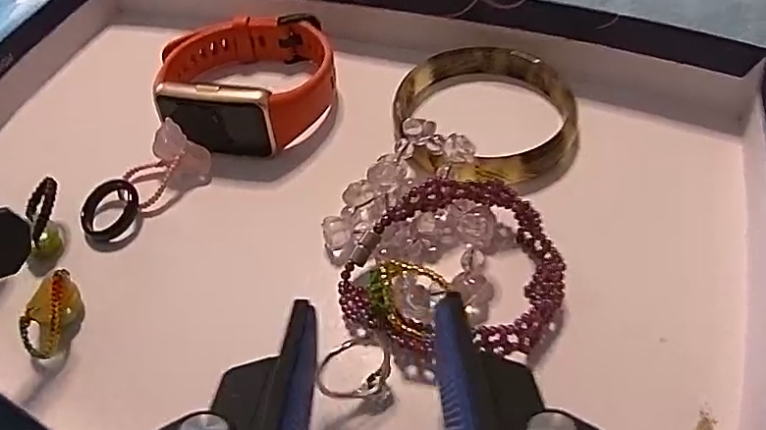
- The orange watch at (219, 116): how wide? Reply in plain English.
- Best guess: 62 millimeters.
- What's the depth to the orange watch at (219, 116)? Reply in plain English.
- I'd say 191 millimeters.
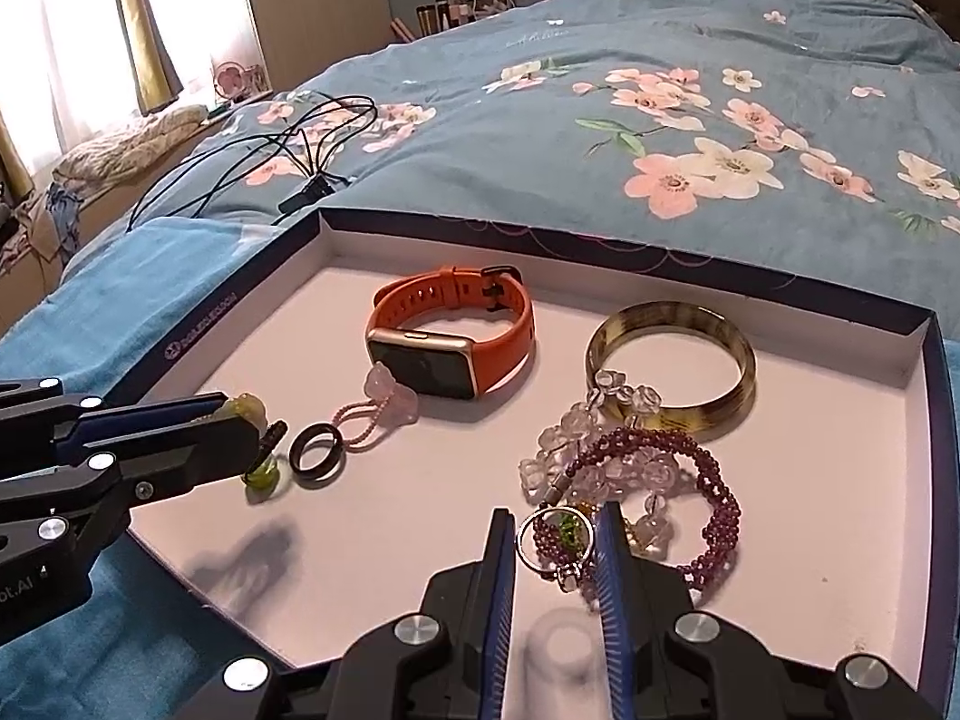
- What's the depth to the blue blanket at (893, 204)? Reply in plain English.
- I'd say 452 millimeters.
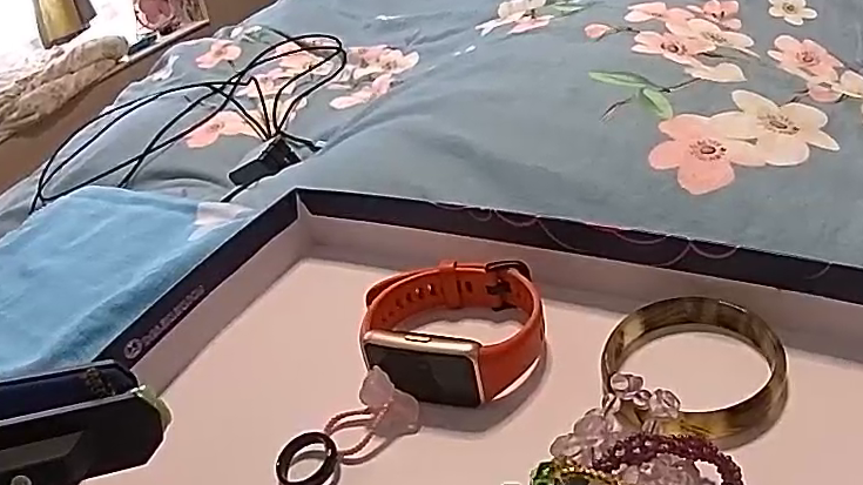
- What's the depth to the orange watch at (437, 366)? Reply in plain English.
- I'd say 235 millimeters.
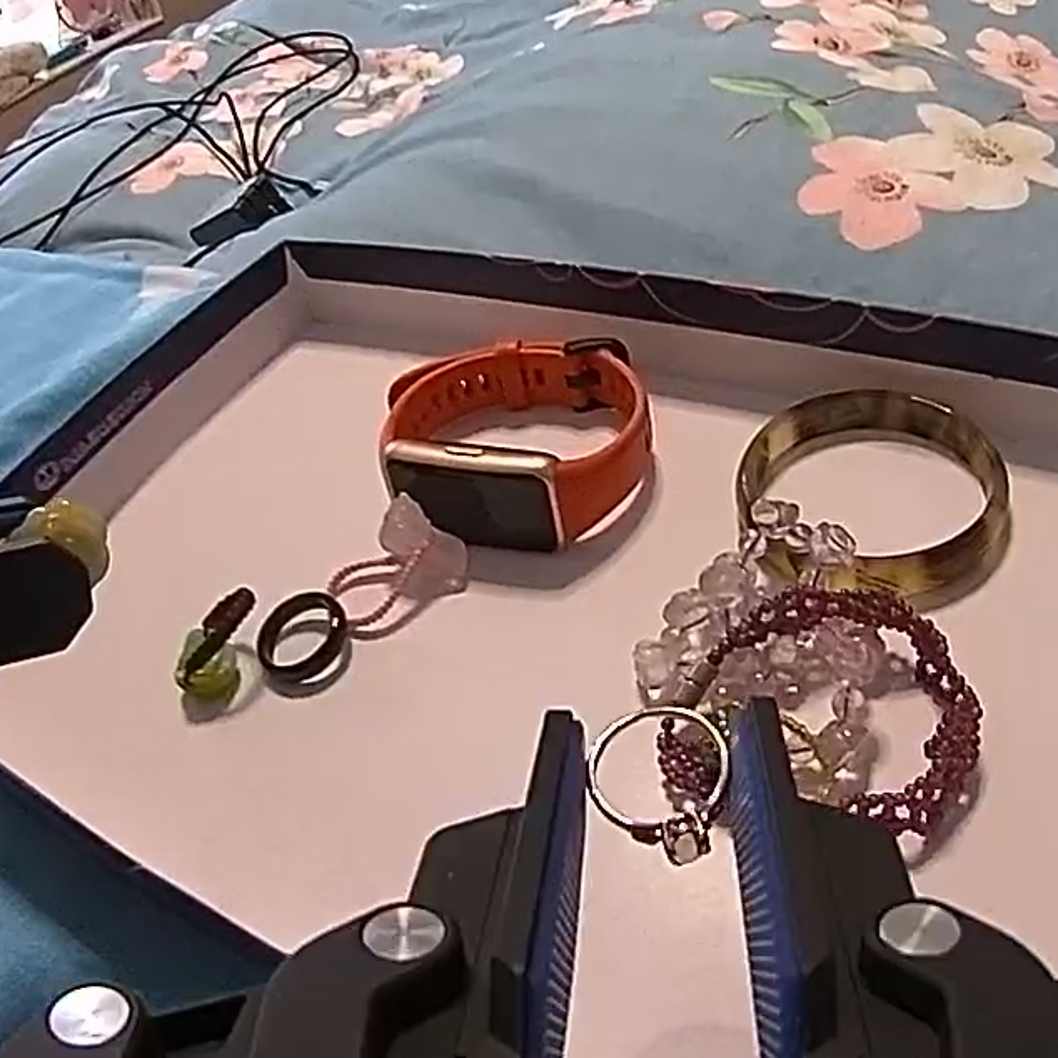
- What's the depth to the orange watch at (493, 498)? Reply in plain English.
- I'd say 225 millimeters.
